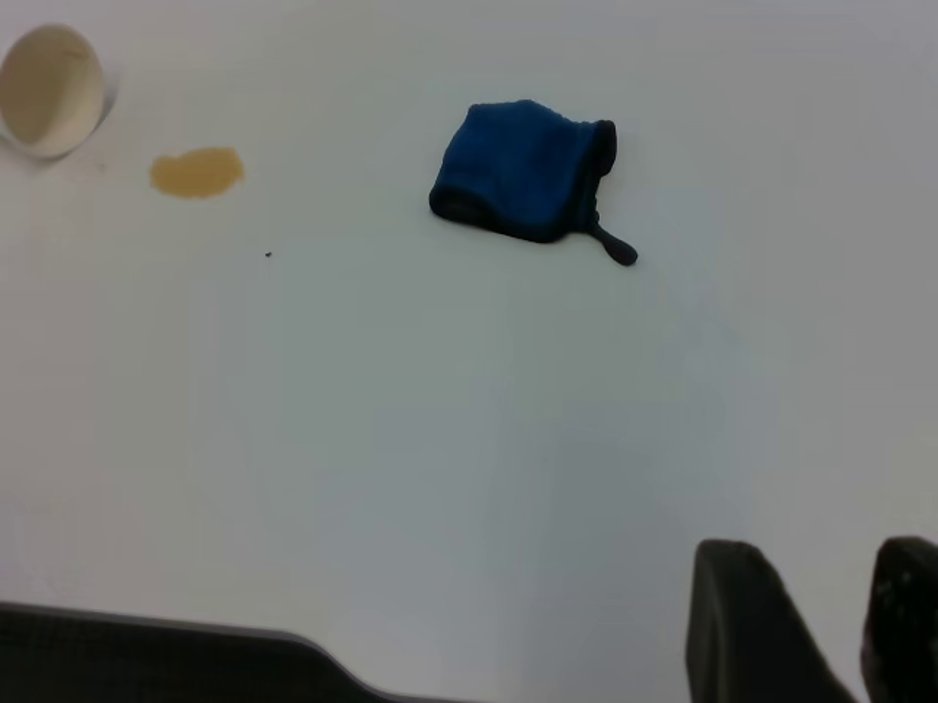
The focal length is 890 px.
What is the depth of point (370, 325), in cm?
56.7
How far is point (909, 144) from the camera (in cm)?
65.1
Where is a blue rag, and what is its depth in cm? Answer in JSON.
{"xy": [522, 169], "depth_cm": 62.5}
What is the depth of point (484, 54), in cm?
71.1
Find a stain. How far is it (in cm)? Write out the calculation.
Location: (202, 172)
Edges: (150, 172), (244, 172)
Span in pixels = 244 - 150 = 94 px
True span ≈ 6.7 cm
Depth = focal length * true span / span in pixels = 890 * 6.7 / 94 = 63.4 cm
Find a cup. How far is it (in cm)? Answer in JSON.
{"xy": [50, 66], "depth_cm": 65.1}
